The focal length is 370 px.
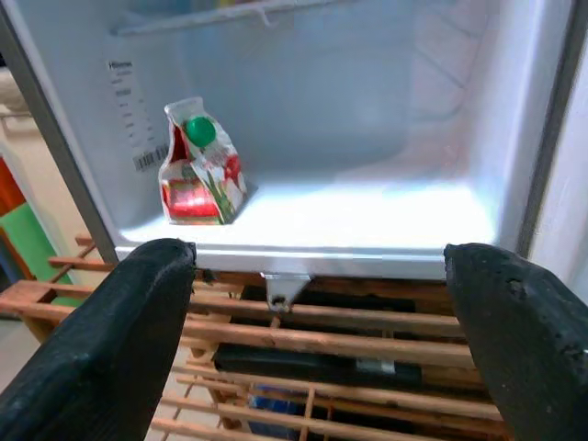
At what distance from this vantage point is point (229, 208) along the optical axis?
0.377 m

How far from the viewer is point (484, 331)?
0.082 metres

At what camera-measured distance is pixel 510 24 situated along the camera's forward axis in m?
0.244

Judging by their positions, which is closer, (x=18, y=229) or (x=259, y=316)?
(x=259, y=316)

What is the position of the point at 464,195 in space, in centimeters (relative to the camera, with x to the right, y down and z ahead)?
(16.2, -2.0, 35.1)

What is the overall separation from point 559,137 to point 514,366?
18.6cm

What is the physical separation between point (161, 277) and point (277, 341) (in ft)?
0.788

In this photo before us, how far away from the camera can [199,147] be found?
0.350m

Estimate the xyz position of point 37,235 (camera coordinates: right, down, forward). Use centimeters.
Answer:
(-72.9, 5.4, 105.4)

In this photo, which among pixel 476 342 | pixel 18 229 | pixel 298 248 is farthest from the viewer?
pixel 18 229

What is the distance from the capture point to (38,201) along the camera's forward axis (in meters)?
1.020

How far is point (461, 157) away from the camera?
38.9 centimetres

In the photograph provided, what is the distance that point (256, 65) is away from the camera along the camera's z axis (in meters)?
0.447

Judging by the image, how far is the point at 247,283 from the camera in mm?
363

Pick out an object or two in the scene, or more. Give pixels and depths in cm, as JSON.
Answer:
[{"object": "carton", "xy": [197, 166], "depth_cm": 34.9}]

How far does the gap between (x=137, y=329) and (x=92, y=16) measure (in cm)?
38.2

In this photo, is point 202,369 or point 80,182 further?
point 202,369

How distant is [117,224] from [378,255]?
0.258m
